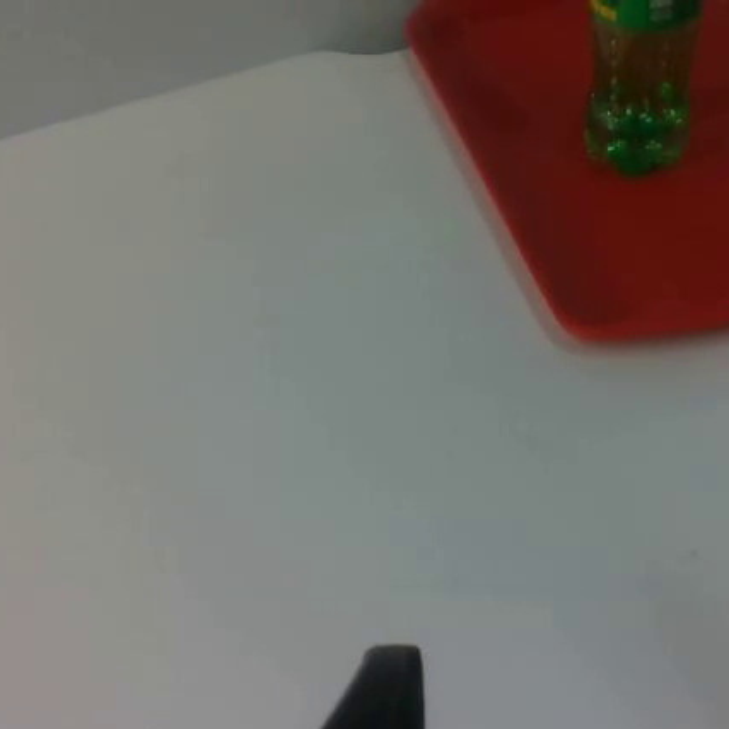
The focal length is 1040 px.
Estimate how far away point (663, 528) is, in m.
0.469
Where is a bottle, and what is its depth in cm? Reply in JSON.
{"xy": [642, 38], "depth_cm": 55.6}
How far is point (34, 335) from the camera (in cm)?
57.5
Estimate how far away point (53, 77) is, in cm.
67.6
